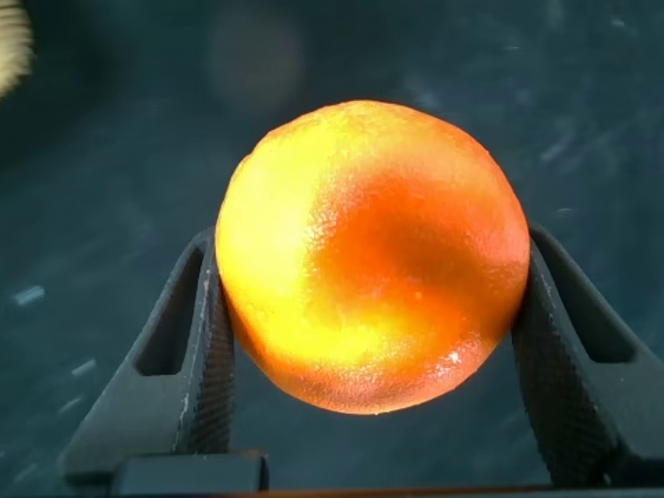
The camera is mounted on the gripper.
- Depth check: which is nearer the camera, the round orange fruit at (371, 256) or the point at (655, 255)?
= round orange fruit at (371, 256)
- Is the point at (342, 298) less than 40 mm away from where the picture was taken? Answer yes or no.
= no
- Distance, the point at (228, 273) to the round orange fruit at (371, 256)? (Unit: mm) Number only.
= 31
